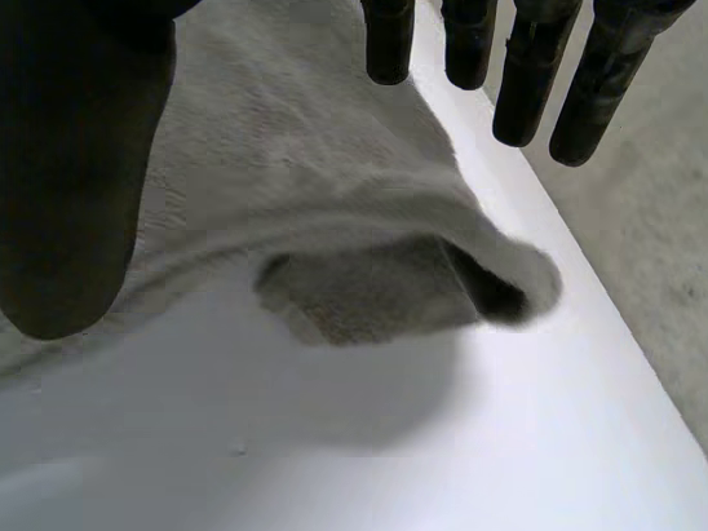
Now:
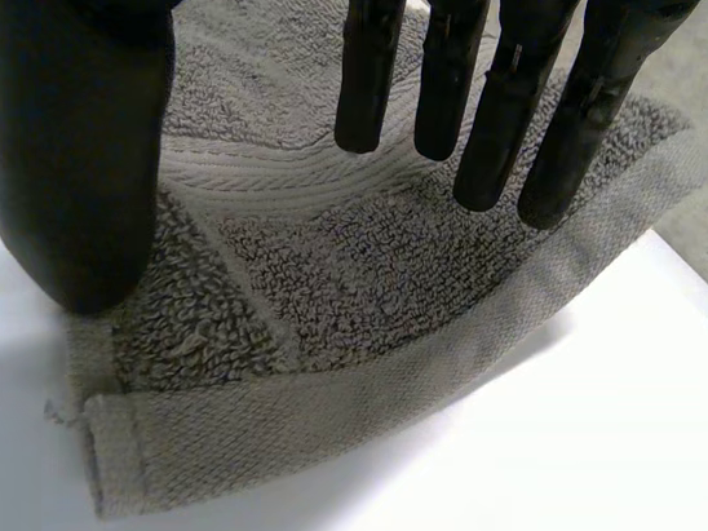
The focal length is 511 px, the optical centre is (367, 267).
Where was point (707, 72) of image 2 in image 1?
out of view
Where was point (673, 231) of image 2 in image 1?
[686, 401]
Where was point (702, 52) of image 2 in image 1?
out of view
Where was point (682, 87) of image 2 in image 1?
out of view
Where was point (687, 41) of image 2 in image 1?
out of view
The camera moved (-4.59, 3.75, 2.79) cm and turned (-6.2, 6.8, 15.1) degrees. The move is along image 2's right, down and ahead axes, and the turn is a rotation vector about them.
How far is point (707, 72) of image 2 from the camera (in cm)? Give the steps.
Match in image 1: out of view, so can't triangulate
Depth ≈ 53.7 cm
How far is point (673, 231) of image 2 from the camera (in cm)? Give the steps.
Match in image 1: (686, 401)
Lens distortion: small
With the camera's turn undone = (686, 401) rotated by (6.2, -6.8, -15.1) degrees = (619, 265)
Shift in x = 619 − 673 = -54 px
Pixels from centre = 619 − 367 = 252 px
Depth = (focal length × move right − pixels from centre × move ahead) / shift = (511 × (-4.59) − 252 × 2.79) / (-54) = (-2345.49 − 703.08) / (-54) = -3048.57 / (-54) = 56.5 cm
